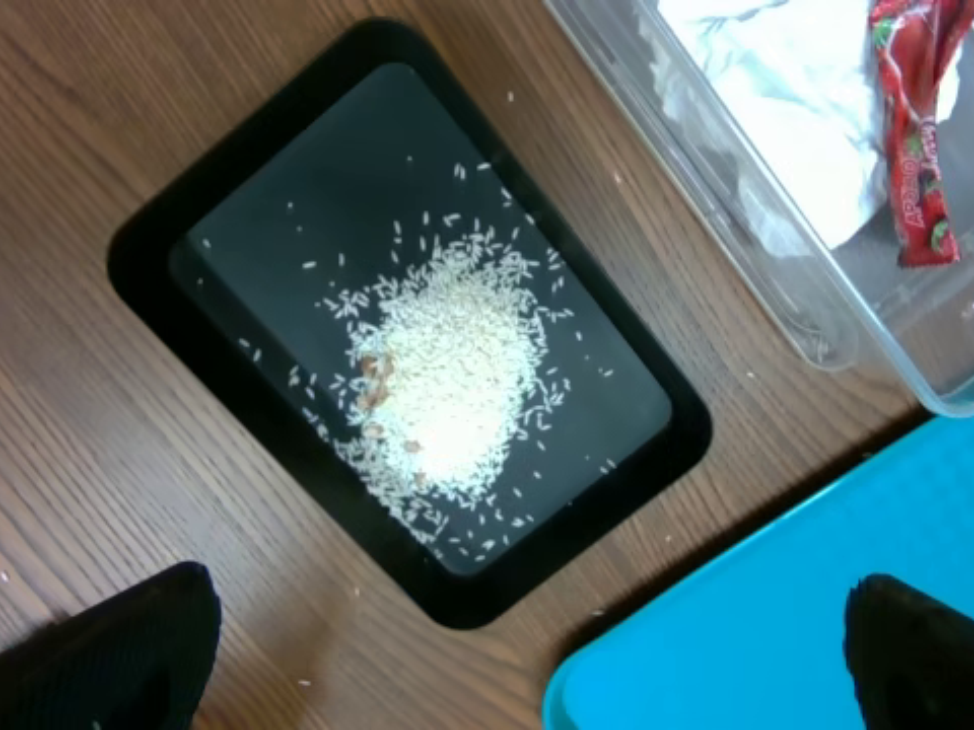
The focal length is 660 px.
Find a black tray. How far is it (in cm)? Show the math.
Pixel: (333, 169)
Edge pixels: (240, 130), (593, 541)
Span in the image = sqrt((593 - 240)^2 + (541 - 130)^2) = 542 px
Physical span: about 29.5 cm
Depth = focal length * physical span / span in the image = 660 * 29.5 / 542 = 35.9 cm
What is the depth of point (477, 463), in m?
0.38
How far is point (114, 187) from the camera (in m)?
0.34
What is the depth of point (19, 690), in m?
0.06
